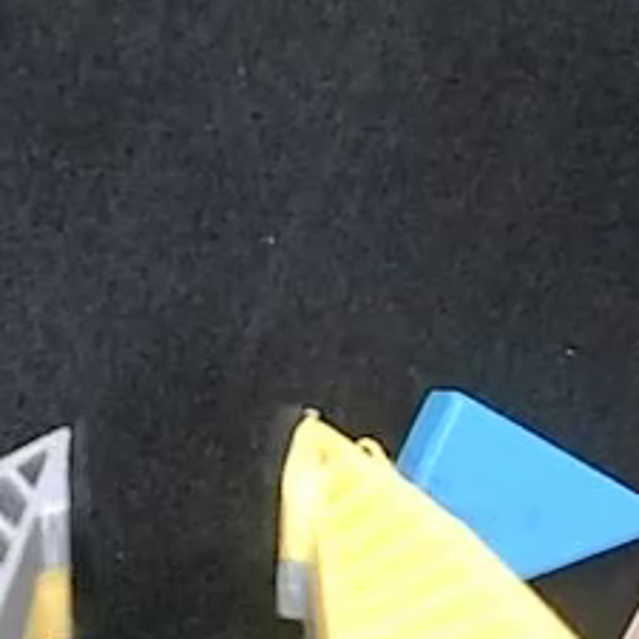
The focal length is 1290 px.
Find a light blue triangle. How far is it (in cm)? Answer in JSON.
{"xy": [523, 492], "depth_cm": 15.5}
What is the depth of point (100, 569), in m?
0.153
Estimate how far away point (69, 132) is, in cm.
15.6
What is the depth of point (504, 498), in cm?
15.4
